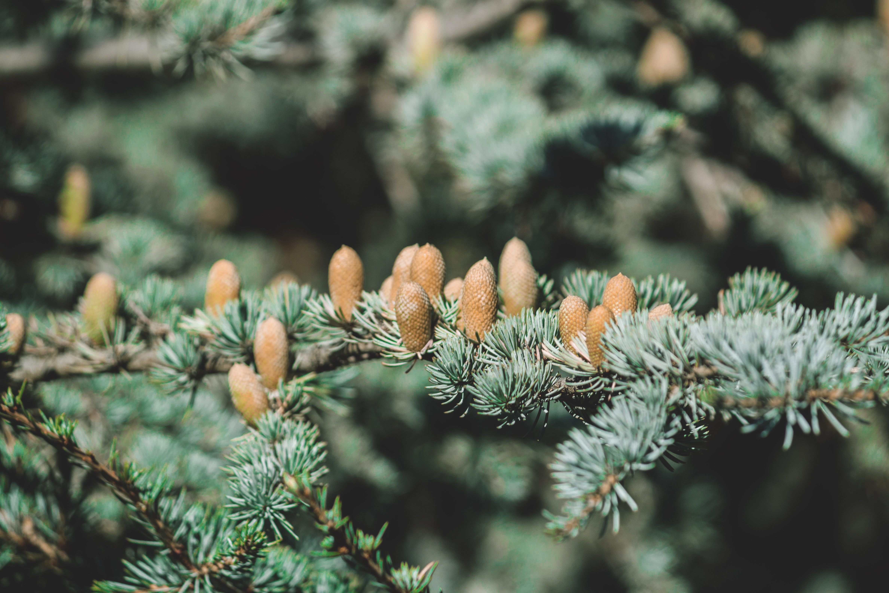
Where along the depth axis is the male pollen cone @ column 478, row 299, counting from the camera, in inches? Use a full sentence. From the viewpoint of this photo, the male pollen cone @ column 478, row 299 is 11.4in away.
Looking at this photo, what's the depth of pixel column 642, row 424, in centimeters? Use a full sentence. Relative to the camera, pixel column 642, row 424 sits at a depth of 24.0cm.
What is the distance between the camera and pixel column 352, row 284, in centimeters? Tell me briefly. Measured from the camera, pixel column 352, row 284 is 32.3cm away.
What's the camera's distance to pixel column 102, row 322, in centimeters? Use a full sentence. The camera sees pixel column 102, row 322 at a depth of 33.6cm.
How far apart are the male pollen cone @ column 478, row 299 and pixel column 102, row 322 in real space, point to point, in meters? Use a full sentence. The distance separating the male pollen cone @ column 478, row 299 and pixel column 102, row 322 is roughly 0.203m.
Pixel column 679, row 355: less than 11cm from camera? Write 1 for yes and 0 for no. 0
